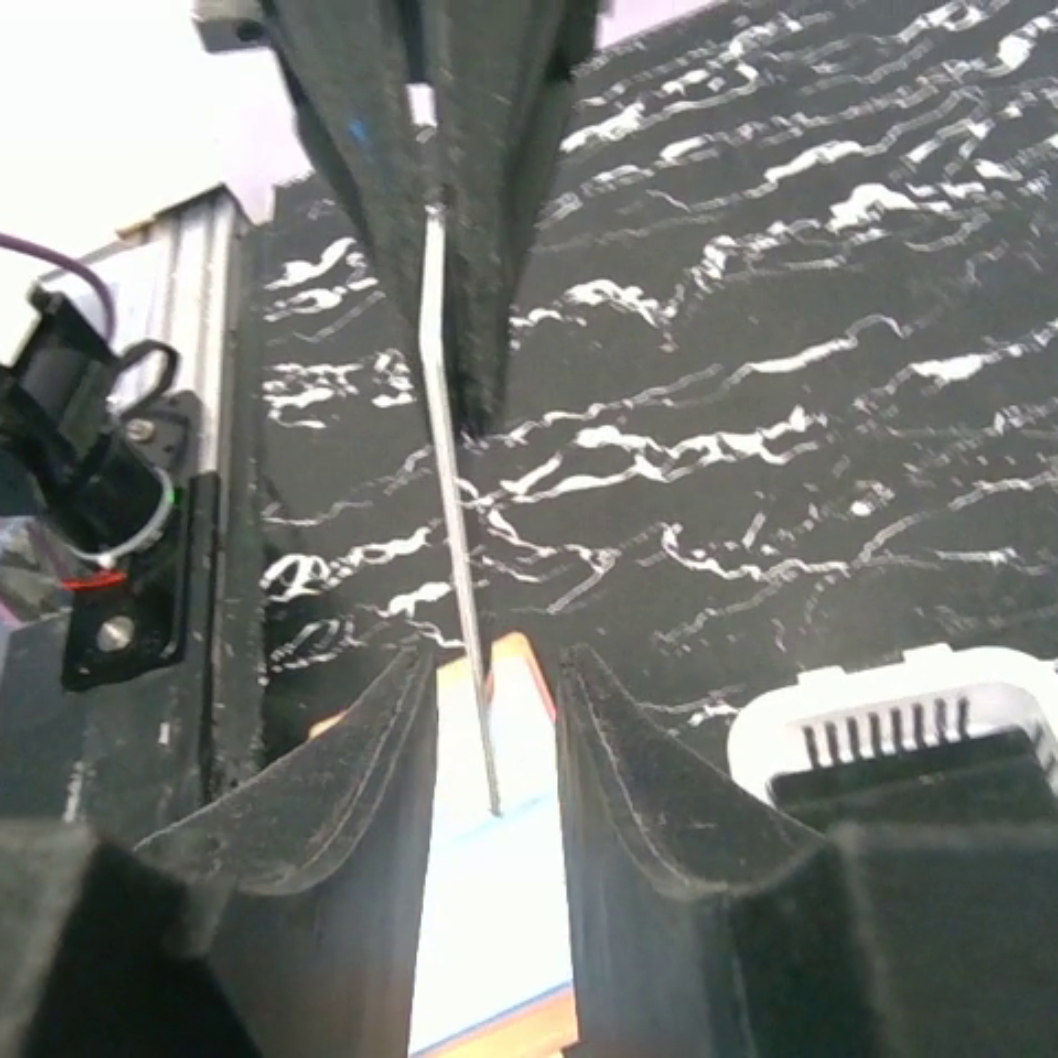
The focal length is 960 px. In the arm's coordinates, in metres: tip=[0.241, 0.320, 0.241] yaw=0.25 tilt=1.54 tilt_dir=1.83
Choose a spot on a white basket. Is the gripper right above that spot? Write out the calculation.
White basket: at (948, 695)
Spot straight below the gripper: (701, 991)
Gap right in the image ≈ 0.098 m
Gap up in the image ≈ 0.076 m
Image right, in the arm's axes = (cos(yaw), sin(yaw)) = (cos(0.25), sin(0.25)) = (0.969, 0.247)
Image up, in the arm's axes = (-sin(yaw), cos(yaw)) = (-0.247, 0.969)
Move = gap right × image right + gap up × image up = 0.098 × (0.969, 0.247) + 0.076 × (-0.247, 0.969) = (0.076, 0.098) m
Goal = tip + move = (0.241, 0.320) + (0.076, 0.098) = (0.317, 0.418) m
Length of the move = √(0.076² + 0.098²) = 0.124 m
Lined up (within 0.02 m)? 0.124 ≥ 0.02, so no
